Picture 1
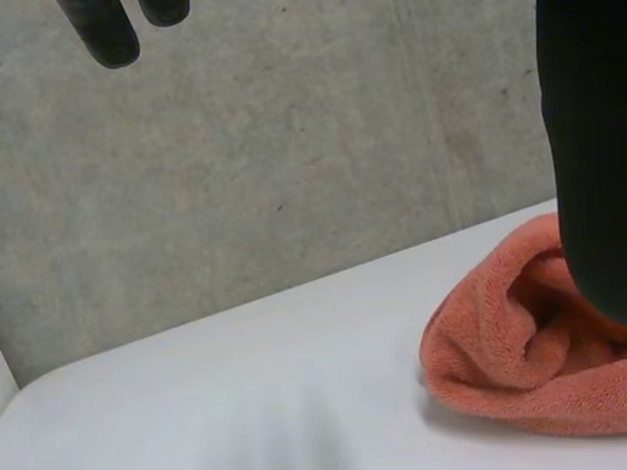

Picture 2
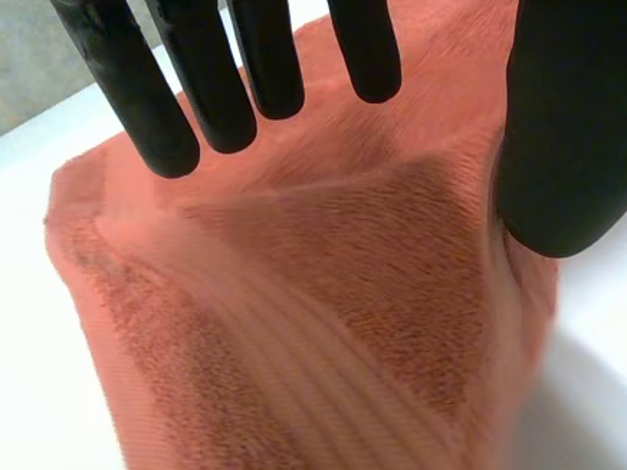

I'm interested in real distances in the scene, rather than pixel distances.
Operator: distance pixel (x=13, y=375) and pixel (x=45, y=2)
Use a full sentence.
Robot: Measured in 3D, the distance from pixel (x=13, y=375) to pixel (x=45, y=2) is 0.493 metres.
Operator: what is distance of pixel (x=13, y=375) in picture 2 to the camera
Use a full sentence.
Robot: The camera is separated from pixel (x=13, y=375) in picture 2 by 0.250 metres.
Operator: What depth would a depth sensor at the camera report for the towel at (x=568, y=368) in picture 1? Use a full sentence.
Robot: The towel at (x=568, y=368) in picture 1 has a depth from the camera of 0.343 metres.
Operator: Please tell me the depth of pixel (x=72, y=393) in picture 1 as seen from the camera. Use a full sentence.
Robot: Pixel (x=72, y=393) in picture 1 sits 0.614 metres from the camera.
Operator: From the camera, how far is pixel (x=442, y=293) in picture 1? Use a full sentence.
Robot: Pixel (x=442, y=293) in picture 1 appears at a camera distance of 0.569 metres.
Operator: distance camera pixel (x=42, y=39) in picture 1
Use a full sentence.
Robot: Seen from the camera, pixel (x=42, y=39) in picture 1 lies at a depth of 0.611 metres.
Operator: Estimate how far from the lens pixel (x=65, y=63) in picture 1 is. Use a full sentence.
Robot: The z-distance from the camera to pixel (x=65, y=63) in picture 1 is 0.620 metres.
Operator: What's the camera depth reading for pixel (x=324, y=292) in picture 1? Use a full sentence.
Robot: Along the camera's viewing axis, pixel (x=324, y=292) in picture 1 is 0.667 metres out.
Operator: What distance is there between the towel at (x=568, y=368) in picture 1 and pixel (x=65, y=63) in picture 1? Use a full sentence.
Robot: The distance from the towel at (x=568, y=368) in picture 1 to pixel (x=65, y=63) in picture 1 is 0.577 metres.
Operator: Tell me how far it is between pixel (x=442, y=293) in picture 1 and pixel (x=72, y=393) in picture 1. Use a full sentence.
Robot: The distance of pixel (x=442, y=293) in picture 1 from pixel (x=72, y=393) in picture 1 is about 0.400 metres.
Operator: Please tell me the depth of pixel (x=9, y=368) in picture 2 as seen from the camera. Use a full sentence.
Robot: The picture puts pixel (x=9, y=368) in picture 2 at a depth of 0.256 metres.
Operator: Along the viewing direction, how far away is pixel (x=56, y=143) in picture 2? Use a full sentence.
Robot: From where the picture was taken, pixel (x=56, y=143) in picture 2 is about 0.518 metres away.
